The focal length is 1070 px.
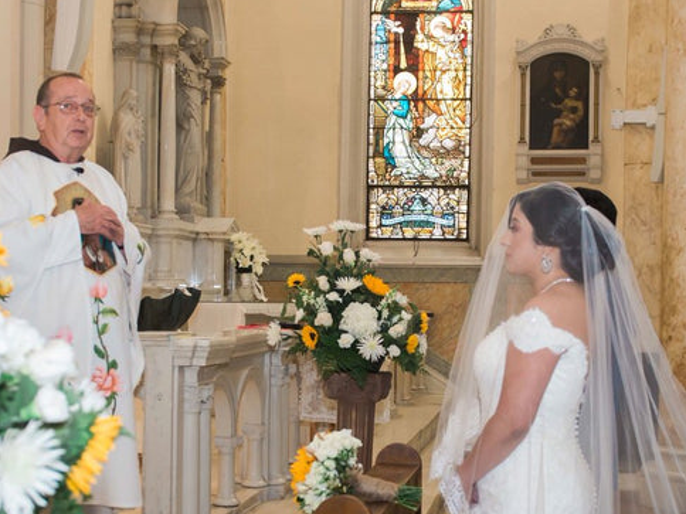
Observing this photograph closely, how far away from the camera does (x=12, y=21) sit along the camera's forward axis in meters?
7.94

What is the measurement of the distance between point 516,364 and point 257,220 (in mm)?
11016

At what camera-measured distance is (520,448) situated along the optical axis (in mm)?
3023

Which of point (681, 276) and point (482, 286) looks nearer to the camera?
point (482, 286)

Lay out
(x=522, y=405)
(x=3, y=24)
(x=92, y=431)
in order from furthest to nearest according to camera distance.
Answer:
(x=3, y=24) > (x=522, y=405) > (x=92, y=431)

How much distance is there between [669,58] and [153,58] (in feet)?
15.9

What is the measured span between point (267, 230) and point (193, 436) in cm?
913

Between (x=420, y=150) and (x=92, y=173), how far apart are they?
32.7ft

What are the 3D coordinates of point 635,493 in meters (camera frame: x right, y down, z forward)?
(0.93, 0.75, 3.31)

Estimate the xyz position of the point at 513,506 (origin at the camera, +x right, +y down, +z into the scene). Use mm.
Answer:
(489, 714, 2993)

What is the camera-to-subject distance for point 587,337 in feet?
9.91

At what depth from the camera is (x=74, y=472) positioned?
144cm

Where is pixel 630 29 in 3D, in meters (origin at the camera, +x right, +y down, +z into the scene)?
(3.38, -2.67, 12.61)

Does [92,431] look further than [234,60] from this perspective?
No

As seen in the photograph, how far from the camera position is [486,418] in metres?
3.11

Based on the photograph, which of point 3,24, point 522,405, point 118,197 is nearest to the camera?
point 522,405

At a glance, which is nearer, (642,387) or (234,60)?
(642,387)

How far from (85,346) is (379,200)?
10138 mm

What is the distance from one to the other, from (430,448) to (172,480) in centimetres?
418

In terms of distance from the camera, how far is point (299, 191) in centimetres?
1379

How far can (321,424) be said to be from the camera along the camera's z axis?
7.52 metres

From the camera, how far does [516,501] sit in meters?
2.99

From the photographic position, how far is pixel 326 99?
13810 millimetres
